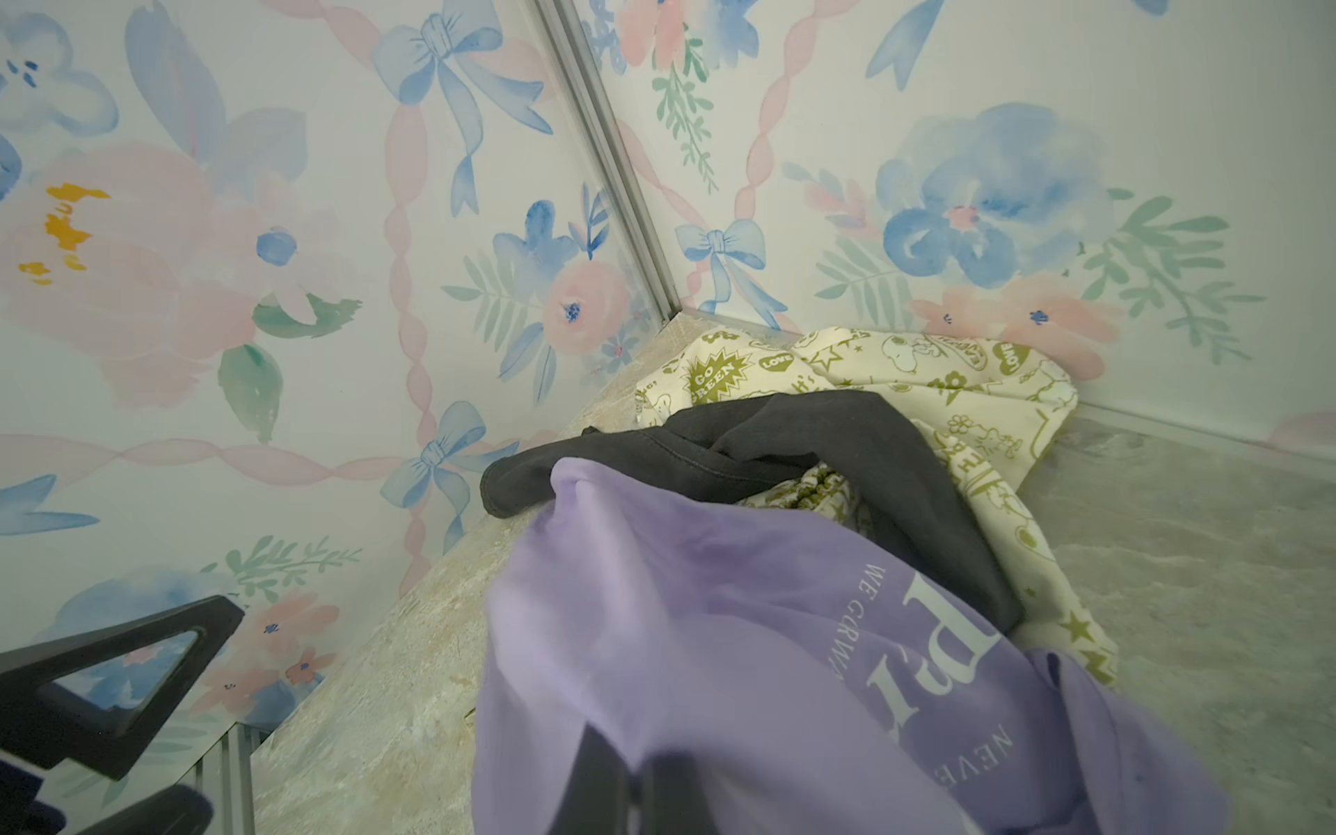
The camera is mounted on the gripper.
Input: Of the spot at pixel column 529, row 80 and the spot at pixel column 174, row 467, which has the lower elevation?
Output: the spot at pixel column 174, row 467
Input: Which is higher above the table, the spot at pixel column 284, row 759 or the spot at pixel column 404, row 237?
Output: the spot at pixel column 404, row 237
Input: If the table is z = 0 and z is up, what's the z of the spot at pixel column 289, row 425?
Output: roughly 205 mm
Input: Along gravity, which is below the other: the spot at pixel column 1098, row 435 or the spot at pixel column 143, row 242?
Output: the spot at pixel column 1098, row 435
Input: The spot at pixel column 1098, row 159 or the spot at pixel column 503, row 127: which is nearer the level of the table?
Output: the spot at pixel column 1098, row 159
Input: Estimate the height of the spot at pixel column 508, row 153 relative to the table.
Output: roughly 277 mm
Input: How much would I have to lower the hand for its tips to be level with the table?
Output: roughly 284 mm
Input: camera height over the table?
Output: roughly 377 mm
